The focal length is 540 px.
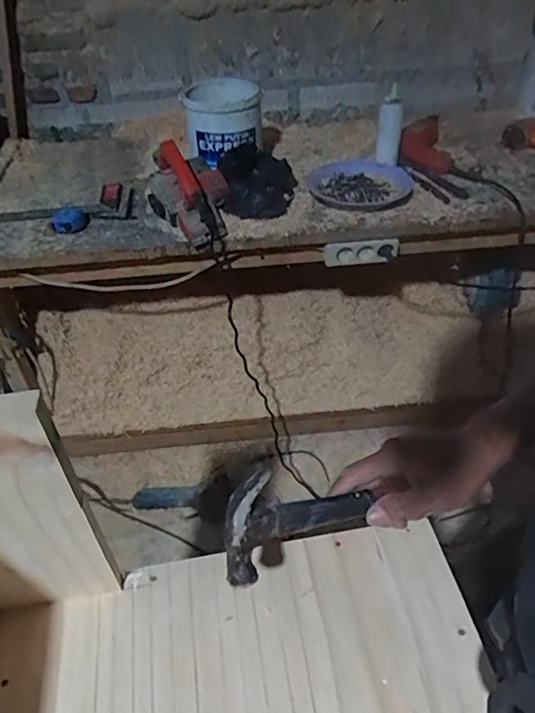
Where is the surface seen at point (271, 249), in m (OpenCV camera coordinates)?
(0.009, -0.222, 1.115)

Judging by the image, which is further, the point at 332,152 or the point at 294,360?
the point at 294,360

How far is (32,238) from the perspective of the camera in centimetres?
110.5

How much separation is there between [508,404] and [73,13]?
1.566 metres

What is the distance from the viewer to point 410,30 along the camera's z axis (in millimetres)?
1498

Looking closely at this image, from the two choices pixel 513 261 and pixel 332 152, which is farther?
pixel 513 261

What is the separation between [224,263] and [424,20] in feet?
3.136

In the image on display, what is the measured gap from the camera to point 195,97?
116.3 centimetres

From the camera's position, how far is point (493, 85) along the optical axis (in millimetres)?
1601

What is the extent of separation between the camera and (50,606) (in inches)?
21.67

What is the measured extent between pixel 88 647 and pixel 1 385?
1.290 metres

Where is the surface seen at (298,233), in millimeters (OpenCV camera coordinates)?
(63, -252, 1101)

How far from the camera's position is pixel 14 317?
138.0 centimetres

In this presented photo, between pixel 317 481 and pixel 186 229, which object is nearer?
pixel 186 229

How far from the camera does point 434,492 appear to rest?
1.560 ft

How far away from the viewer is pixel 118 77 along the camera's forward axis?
1507mm

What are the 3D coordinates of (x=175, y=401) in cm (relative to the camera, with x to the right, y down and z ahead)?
(-25.8, 12.6, 150.5)

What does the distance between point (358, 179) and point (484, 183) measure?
0.956 feet

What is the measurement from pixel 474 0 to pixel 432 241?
0.815 m

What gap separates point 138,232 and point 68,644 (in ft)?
2.661

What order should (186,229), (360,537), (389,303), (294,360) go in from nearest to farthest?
1. (360,537)
2. (186,229)
3. (294,360)
4. (389,303)

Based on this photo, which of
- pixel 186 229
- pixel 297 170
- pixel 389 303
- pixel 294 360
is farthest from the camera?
pixel 389 303

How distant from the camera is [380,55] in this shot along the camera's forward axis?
4.994 ft
